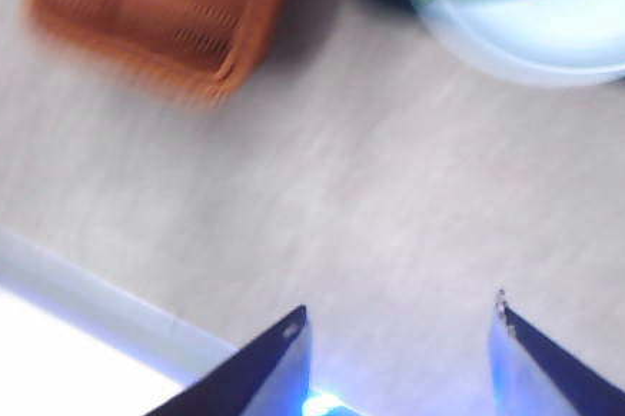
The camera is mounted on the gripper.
gripper tip distance to the plate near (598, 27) (inches)	11.6
